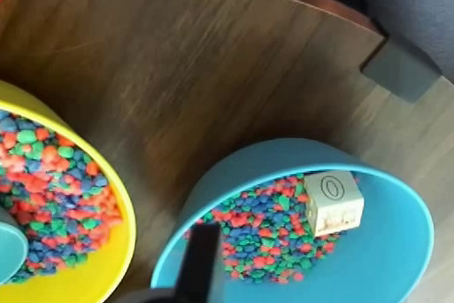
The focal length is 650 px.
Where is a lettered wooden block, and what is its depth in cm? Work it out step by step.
Location: (335, 204)
Edges: (308, 206), (362, 198)
Size in pixels = √((362 - 308)² + (206 - 198)²) = 55 px
True size ≈ 3.4 cm
Depth = focal length × true size / size in pixels = 650 × 3.4 / 55 = 40.2 cm
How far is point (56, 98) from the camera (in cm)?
34.5
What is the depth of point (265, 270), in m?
0.450
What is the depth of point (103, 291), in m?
0.354
